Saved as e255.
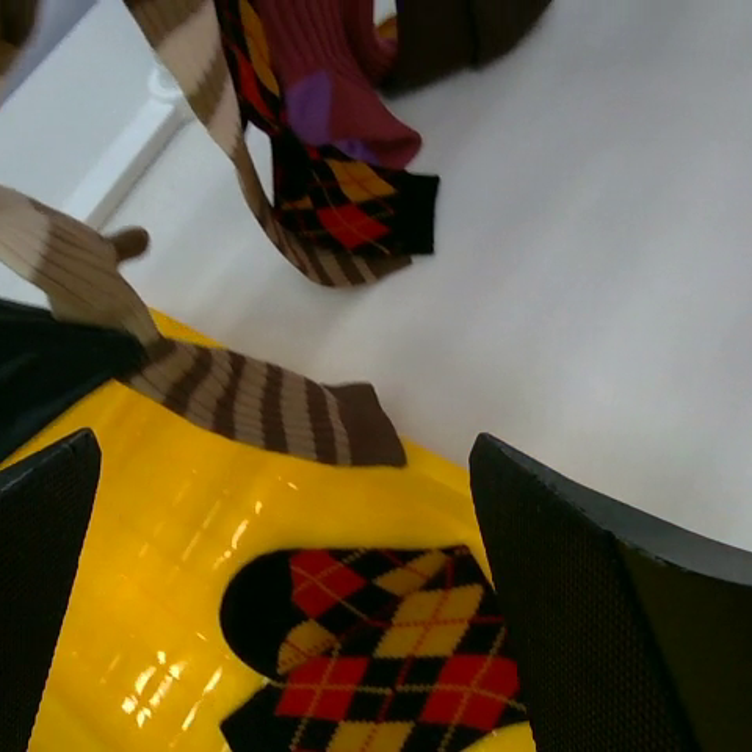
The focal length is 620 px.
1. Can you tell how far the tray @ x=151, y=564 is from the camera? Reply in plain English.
Roughly 379 millimetres from the viewpoint.
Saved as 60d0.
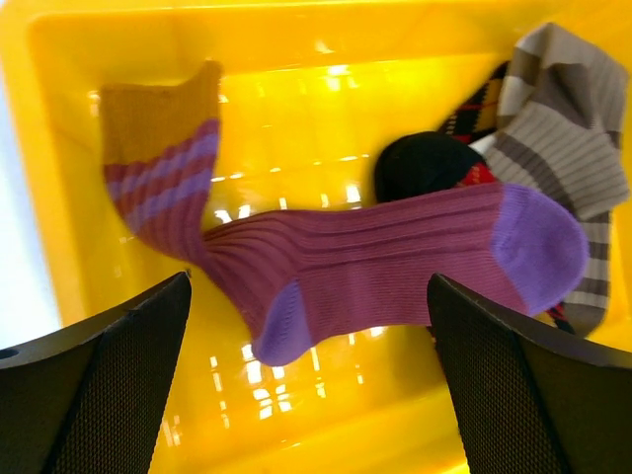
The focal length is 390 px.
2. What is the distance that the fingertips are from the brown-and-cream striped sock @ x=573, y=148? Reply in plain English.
Roughly 178 millimetres.
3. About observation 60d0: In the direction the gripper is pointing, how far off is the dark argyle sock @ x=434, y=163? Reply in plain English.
It's 90 millimetres.
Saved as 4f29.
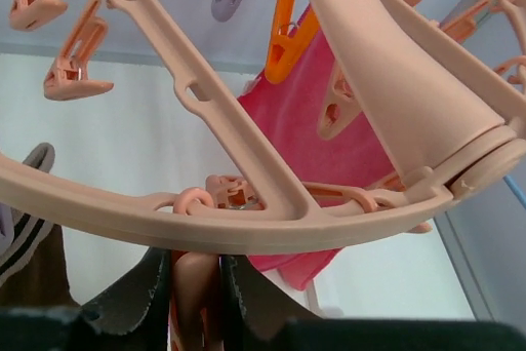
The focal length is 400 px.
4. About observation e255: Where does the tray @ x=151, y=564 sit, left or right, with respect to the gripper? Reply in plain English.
Left, as far as I can tell.
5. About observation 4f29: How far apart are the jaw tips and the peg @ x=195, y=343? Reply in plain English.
About 43 millimetres straight-line.
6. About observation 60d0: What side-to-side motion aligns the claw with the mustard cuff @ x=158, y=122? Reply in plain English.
Looks like 75 millimetres to the left.
